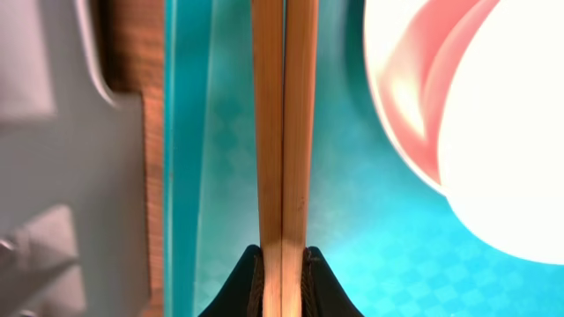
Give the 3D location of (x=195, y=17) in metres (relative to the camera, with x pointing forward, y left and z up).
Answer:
(0.127, 0.039, 0.064)

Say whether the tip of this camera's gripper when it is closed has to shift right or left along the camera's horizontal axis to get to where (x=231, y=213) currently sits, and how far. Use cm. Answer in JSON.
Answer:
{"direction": "left", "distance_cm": 3.0}

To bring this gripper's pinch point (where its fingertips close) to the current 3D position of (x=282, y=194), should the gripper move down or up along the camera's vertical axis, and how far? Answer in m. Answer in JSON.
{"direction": "up", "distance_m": 0.024}

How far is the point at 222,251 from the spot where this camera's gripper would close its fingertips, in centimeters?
9.6

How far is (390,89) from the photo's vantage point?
122 mm

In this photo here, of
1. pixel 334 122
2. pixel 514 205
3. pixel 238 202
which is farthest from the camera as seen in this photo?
pixel 238 202

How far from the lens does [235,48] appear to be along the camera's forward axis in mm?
136

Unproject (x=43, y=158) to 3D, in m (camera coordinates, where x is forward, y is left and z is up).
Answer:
(0.100, 0.085, 0.001)

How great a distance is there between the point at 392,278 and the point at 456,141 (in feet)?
0.400

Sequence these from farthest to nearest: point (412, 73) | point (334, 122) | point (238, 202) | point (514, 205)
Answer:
1. point (238, 202)
2. point (334, 122)
3. point (412, 73)
4. point (514, 205)

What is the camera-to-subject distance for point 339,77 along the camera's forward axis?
0.138m

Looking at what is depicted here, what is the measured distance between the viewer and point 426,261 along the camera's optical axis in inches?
6.86

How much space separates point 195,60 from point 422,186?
0.135 meters

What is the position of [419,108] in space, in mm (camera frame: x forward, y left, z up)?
(131, -63, 23)

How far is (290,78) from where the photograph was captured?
7.2 cm

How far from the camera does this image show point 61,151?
107mm

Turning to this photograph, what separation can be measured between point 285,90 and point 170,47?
0.079 metres

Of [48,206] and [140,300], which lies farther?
[140,300]

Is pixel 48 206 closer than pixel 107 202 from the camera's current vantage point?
Yes

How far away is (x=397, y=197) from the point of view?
0.523 feet

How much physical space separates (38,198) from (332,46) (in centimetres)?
13.3

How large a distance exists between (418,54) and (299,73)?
79 millimetres

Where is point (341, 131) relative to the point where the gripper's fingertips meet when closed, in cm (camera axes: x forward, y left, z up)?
(5.2, -3.1, 4.8)

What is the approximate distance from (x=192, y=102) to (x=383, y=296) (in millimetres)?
168

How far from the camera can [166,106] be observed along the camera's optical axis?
0.135 m

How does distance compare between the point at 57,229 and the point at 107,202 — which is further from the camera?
the point at 107,202

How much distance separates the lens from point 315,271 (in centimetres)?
7.4
